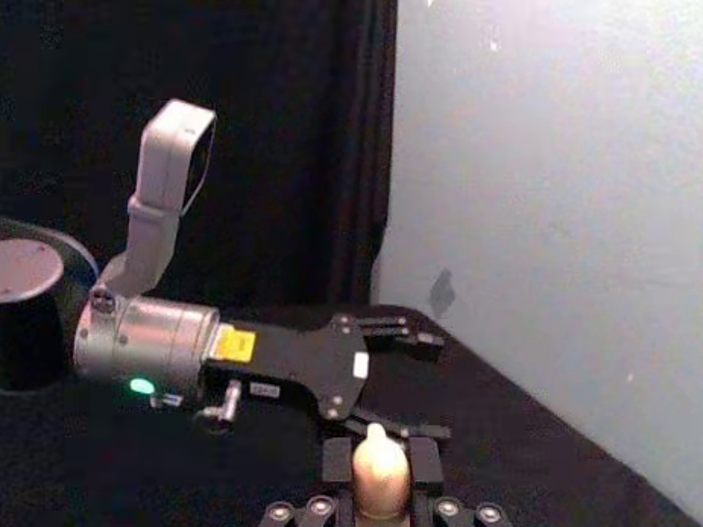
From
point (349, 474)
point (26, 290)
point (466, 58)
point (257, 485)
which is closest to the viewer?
point (349, 474)

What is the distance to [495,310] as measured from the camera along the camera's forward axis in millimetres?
720

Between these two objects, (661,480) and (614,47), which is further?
(614,47)

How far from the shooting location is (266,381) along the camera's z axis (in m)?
0.353

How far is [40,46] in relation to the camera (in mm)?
824

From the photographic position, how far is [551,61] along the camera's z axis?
61.9 centimetres

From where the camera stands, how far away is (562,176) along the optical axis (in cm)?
60.7

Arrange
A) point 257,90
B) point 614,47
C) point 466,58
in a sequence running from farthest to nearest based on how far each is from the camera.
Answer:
1. point 257,90
2. point 466,58
3. point 614,47

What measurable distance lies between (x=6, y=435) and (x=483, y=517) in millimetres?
471

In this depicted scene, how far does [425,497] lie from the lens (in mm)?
141

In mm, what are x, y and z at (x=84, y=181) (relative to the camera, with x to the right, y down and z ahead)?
(-396, -122, 885)

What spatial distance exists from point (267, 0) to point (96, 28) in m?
0.252

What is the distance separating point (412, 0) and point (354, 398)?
0.738m

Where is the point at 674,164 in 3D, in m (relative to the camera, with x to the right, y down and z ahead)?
(0.263, -0.080, 0.483)

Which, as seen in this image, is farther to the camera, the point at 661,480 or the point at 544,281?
the point at 544,281

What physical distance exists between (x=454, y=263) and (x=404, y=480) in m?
0.672

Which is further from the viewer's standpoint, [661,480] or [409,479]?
[661,480]

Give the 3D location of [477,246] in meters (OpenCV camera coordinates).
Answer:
(0.158, -0.021, 0.752)

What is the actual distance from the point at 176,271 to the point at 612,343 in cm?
66.5

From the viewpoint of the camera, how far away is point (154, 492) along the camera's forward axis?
0.434 metres

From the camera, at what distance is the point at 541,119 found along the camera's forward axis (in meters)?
0.636

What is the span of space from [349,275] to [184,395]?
67.1cm

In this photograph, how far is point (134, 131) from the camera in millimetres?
892
